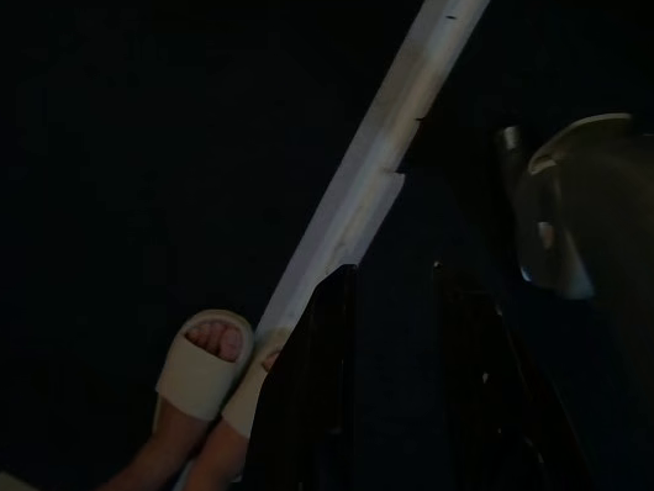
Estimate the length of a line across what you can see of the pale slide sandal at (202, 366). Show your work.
Actual span ≈ 14.5 cm
Edge pixels: (181, 410), (230, 312)
Apparent span = √((230 − 181)² + (410 − 312)²) = 110 px
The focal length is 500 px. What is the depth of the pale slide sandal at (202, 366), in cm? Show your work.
Depth = focal length × actual span ÷ apparent span = 500 × 14.5 ÷ 110 = 65.9 cm
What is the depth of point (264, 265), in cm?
65.3
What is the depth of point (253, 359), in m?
0.692
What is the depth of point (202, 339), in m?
0.685
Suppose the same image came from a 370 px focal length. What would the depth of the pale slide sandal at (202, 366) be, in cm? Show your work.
Depth = focal length × actual span ÷ apparent span = 370 × 14.5 ÷ 110 = 48.8 cm
